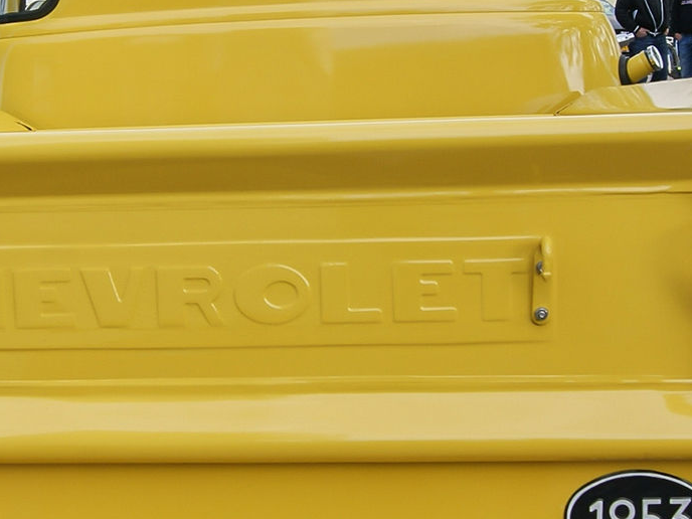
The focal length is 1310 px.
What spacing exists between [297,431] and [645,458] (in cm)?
59

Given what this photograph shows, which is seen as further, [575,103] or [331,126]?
[575,103]

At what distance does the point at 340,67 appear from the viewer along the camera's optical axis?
3.60 metres

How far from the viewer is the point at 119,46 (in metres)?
3.68

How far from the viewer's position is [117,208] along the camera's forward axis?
2250 mm

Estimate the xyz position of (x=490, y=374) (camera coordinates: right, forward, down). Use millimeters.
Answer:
(249, 2303, 200)

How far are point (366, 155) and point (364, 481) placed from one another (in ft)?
1.91

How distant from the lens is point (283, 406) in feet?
7.54

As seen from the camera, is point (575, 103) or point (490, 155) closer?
point (490, 155)

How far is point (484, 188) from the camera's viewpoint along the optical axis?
2.25 metres

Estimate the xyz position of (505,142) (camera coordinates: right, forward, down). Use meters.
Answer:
(0.26, 2.18, -0.19)

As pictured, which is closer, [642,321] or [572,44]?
[642,321]

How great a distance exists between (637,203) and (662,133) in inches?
5.3

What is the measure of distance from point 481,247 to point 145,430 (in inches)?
26.2

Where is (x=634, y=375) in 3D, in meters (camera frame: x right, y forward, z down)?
(0.49, 2.31, 0.20)

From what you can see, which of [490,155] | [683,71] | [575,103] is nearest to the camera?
[490,155]

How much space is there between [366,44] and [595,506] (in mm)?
1688

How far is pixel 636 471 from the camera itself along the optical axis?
2.32 m

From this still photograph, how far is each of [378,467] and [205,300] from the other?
425 mm

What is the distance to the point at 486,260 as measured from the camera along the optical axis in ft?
7.44

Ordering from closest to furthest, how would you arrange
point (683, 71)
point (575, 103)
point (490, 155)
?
1. point (490, 155)
2. point (575, 103)
3. point (683, 71)

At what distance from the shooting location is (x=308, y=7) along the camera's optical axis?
12.4ft

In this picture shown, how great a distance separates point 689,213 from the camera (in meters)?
2.25
